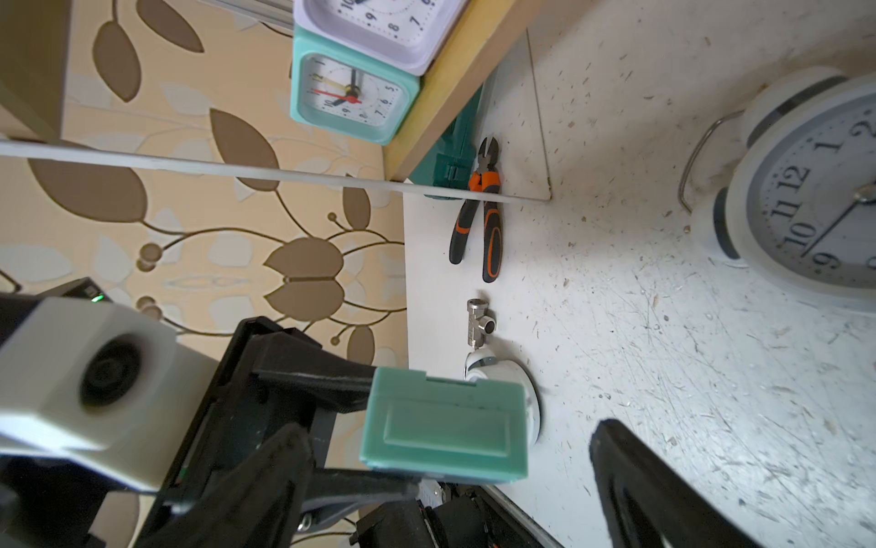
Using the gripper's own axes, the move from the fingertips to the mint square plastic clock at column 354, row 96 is 5.2 cm to the left, 9.2 cm up and 12.7 cm forward.
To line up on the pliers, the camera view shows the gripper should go up.
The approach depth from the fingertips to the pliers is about 28.9 cm.
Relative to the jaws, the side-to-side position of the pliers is 4.2 cm to the right.
